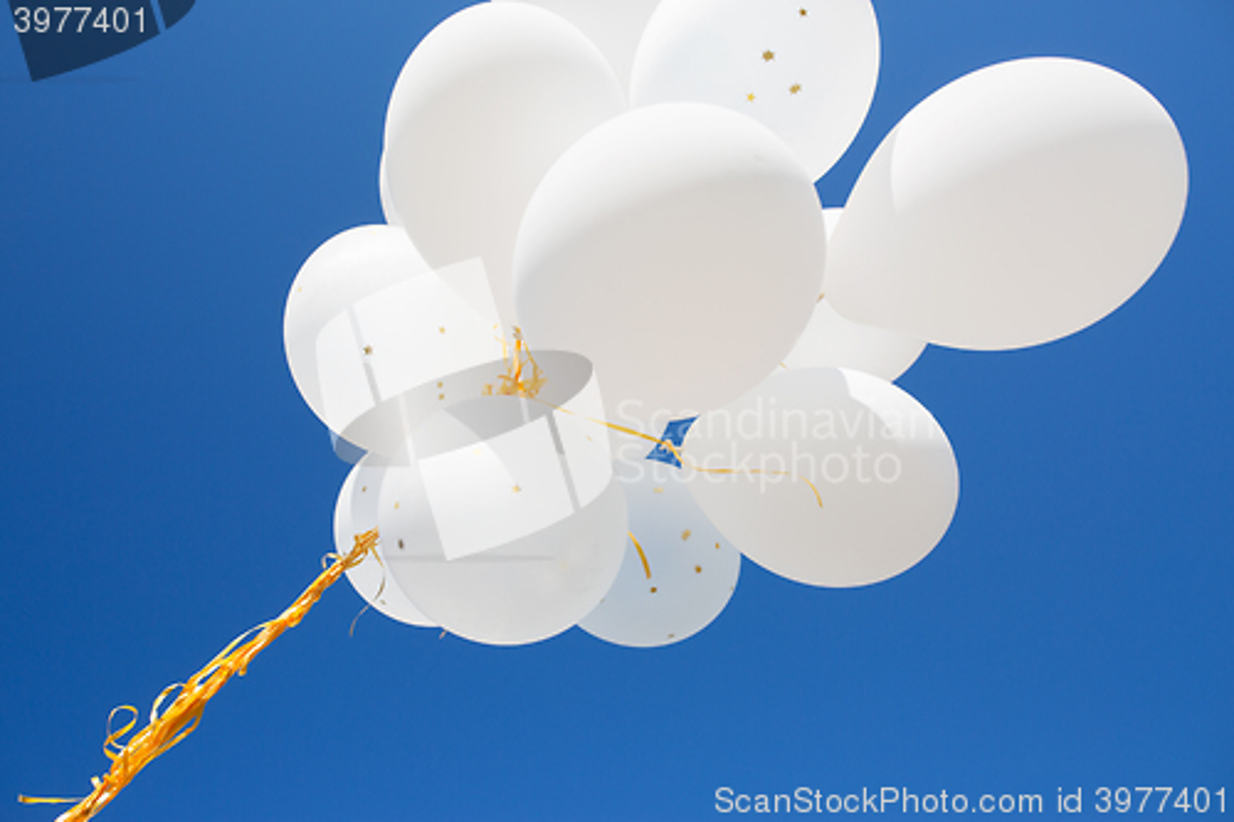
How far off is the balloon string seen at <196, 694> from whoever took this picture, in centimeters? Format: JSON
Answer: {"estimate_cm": 73.9}
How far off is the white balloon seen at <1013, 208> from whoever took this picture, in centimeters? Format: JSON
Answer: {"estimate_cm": 71.0}
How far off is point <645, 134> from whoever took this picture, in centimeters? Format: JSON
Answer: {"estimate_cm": 69.5}
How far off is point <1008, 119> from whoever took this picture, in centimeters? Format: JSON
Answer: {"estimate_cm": 71.1}
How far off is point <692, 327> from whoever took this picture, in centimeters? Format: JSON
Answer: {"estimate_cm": 68.3}
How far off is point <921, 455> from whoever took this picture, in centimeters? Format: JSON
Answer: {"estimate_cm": 85.3}
